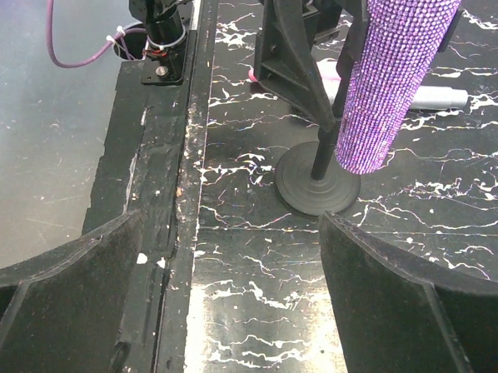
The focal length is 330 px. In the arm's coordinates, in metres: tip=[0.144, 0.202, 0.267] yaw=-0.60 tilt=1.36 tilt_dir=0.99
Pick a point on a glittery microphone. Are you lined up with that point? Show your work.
Glittery microphone: at (411, 6)
Where the gripper would land if lowered straight down: (249, 298)
Gap right in the picture ≈ 0.084 m
Gap up in the picture ≈ 0.078 m
Picture right, in the arm's axes = (cos(yaw), sin(yaw)) = (cos(-0.60), sin(-0.60)) = (0.825, -0.565)
Picture up, in the arm's axes = (-sin(yaw), cos(yaw)) = (0.565, 0.825)
Move = gap right · picture right + gap up · picture up = 0.084 · (0.825, -0.565) + 0.078 · (0.565, 0.825) = (0.113, 0.017) m
Target = tip + move = (0.144, 0.202) + (0.113, 0.017) = (0.257, 0.219) m
Length of the move = √(0.113² + 0.017²) = 0.114 m
Lined up (within 0.02 m)? 0.114 ≥ 0.02, so no
